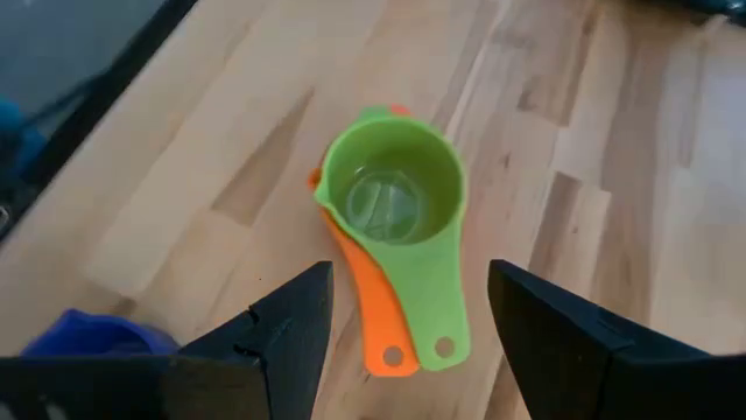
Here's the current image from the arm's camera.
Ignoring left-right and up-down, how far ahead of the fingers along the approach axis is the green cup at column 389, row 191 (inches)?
Roughly 6.0in.
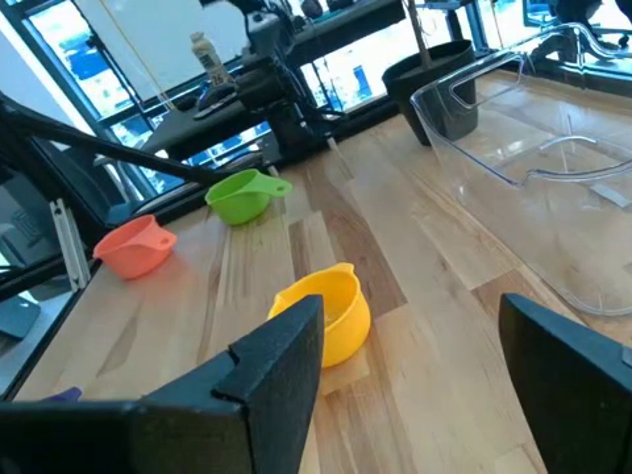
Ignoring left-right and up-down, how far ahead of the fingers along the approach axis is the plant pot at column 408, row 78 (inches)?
Roughly 17.2in.
